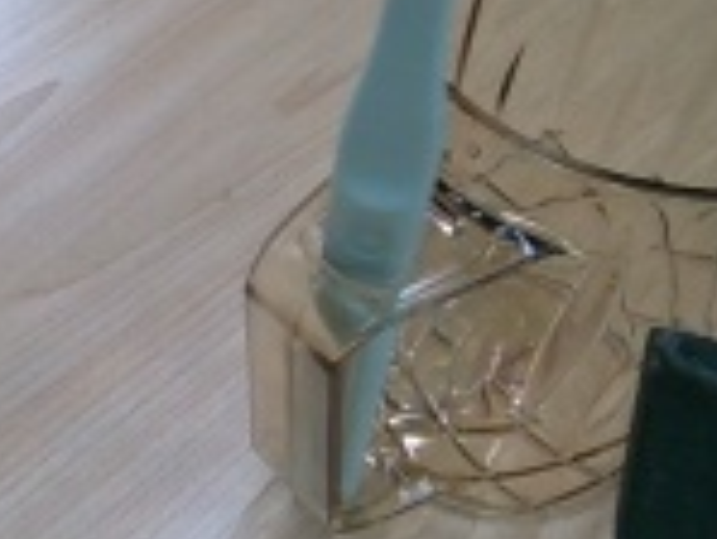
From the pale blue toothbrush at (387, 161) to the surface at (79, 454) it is 119 mm.
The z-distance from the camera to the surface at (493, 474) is 207 mm.
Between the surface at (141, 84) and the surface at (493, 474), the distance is 150 mm.
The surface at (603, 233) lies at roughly 152 mm from the camera.
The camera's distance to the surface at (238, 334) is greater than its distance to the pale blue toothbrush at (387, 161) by 114 mm.
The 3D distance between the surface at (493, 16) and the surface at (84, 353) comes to 110 mm.
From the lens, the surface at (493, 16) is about 211 mm away.
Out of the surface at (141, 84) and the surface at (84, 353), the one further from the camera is the surface at (141, 84).
